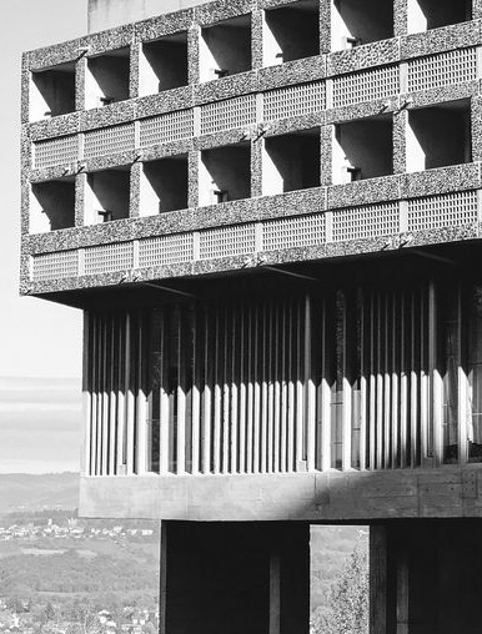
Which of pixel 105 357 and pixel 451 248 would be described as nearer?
pixel 451 248

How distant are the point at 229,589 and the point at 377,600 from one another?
17.6 ft

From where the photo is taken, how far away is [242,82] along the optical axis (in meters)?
30.4

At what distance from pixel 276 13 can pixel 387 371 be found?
6765 mm

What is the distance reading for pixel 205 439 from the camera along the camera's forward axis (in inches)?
1293

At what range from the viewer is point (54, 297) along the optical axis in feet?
111

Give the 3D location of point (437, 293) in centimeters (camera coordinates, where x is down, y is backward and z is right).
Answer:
(-40, -2897, 337)

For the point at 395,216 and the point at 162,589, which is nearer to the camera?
the point at 395,216

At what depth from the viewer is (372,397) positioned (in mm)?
29825

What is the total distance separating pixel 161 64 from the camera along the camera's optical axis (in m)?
33.0

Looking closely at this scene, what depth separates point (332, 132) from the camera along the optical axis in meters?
28.8

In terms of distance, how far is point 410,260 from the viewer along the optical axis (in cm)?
2874

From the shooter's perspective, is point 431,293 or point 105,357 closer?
point 431,293

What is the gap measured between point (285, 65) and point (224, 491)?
806 cm

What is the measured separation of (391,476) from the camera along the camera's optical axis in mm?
28932

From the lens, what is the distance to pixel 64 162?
33311mm

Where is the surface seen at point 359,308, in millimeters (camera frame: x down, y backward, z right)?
(-147, -30340, 2116)

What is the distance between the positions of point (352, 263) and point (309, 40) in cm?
453

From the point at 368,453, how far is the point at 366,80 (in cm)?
646

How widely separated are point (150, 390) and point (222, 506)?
3.31 metres

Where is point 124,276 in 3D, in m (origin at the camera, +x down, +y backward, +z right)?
(-0.75, -31.73, -2.17)
